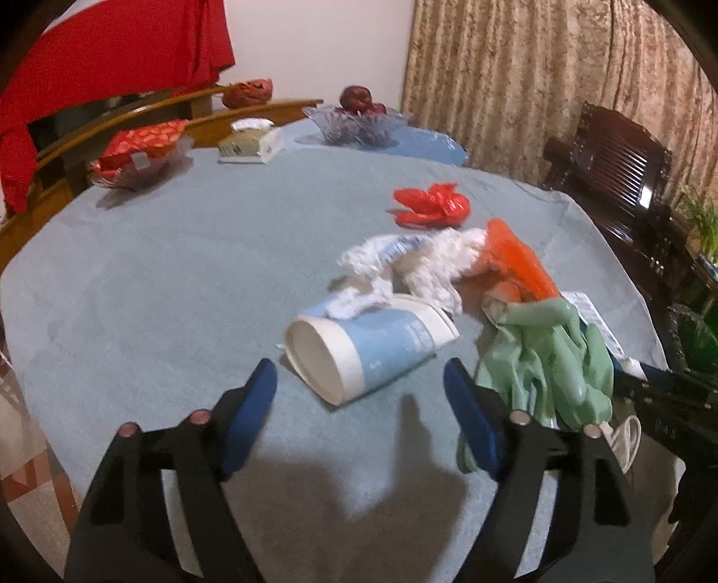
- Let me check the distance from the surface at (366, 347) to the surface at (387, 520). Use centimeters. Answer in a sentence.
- In the real scene, the surface at (366, 347) and the surface at (387, 520) are separated by 8.9 cm, point to point.
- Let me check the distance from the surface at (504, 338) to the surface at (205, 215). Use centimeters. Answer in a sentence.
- In the real scene, the surface at (504, 338) and the surface at (205, 215) are separated by 35.5 cm, point to point.
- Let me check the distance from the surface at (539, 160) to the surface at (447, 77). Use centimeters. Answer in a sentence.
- In the real scene, the surface at (539, 160) and the surface at (447, 77) are separated by 102.1 cm, point to point.
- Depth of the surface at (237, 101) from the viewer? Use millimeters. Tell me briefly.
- The depth of the surface at (237, 101) is 993 mm.
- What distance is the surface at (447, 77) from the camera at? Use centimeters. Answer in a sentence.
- Along the camera's viewing axis, the surface at (447, 77) is 169.2 cm out.
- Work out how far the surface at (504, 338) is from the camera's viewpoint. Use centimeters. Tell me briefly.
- The depth of the surface at (504, 338) is 16.2 cm.
